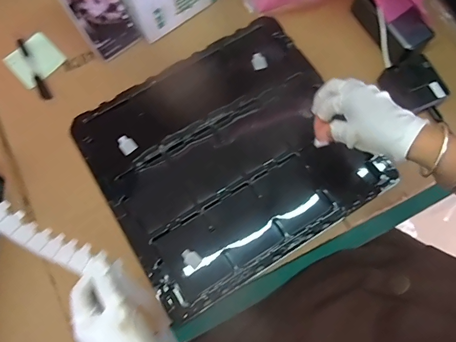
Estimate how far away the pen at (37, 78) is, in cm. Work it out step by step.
Edges: (17, 39), (48, 100)
Actual size across the line of sight ≈ 11.0 cm
Size in the image = √((48 - 17)² + (100 - 39)²) = 68 px
Focal length ≈ 390 px
Depth = focal length · actual size / size in the image = 390 · 11.0 / 68 = 63.1 cm
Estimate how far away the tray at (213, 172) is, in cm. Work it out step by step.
Edges: (157, 298), (396, 169)
Actual size across the line of sight ≈ 40.3 cm
Size in the image = √((396 - 157)² + (298 - 169)²) = 272 px
Depth = focal length · actual size / size in the image = 390 · 40.3 / 272 = 57.8 cm
